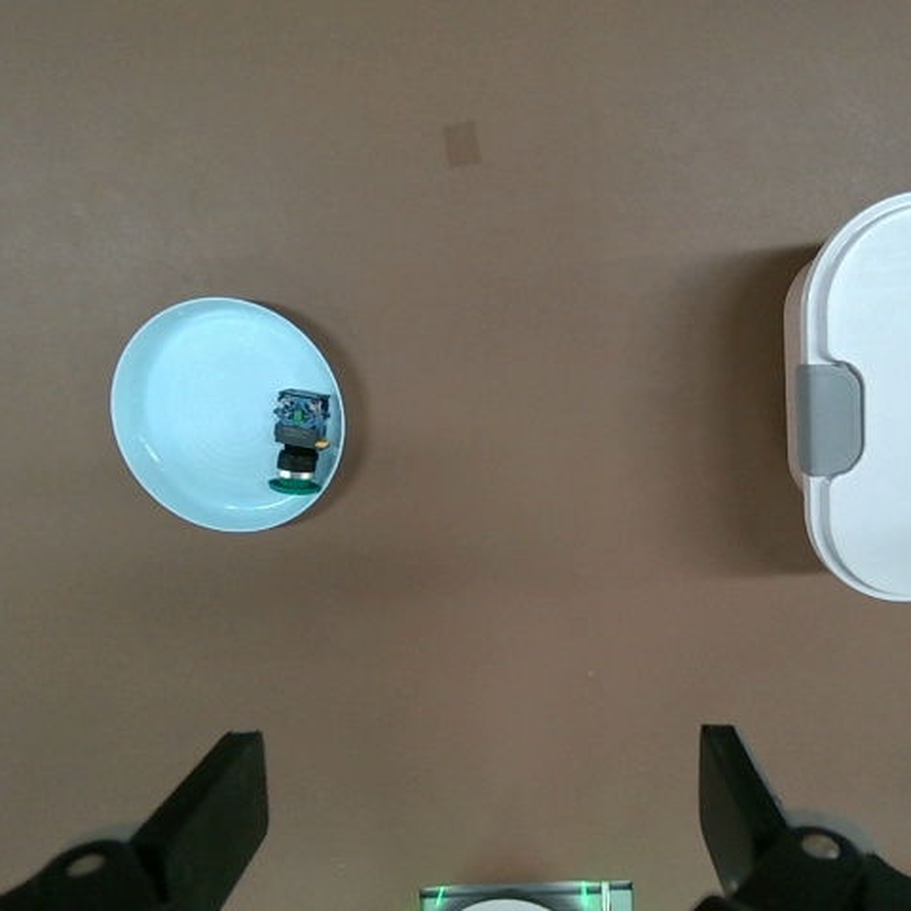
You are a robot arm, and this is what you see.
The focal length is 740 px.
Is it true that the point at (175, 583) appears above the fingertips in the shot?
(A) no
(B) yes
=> (B)
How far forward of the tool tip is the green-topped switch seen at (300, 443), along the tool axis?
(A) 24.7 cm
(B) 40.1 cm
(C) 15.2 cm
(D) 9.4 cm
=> (B)
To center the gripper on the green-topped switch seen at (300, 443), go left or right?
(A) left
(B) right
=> (A)
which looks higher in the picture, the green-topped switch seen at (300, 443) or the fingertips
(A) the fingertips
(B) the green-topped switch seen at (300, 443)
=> (B)
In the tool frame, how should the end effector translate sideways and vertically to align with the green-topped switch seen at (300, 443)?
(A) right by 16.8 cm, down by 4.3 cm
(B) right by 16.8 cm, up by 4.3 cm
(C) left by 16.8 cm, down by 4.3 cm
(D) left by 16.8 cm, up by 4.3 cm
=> (D)
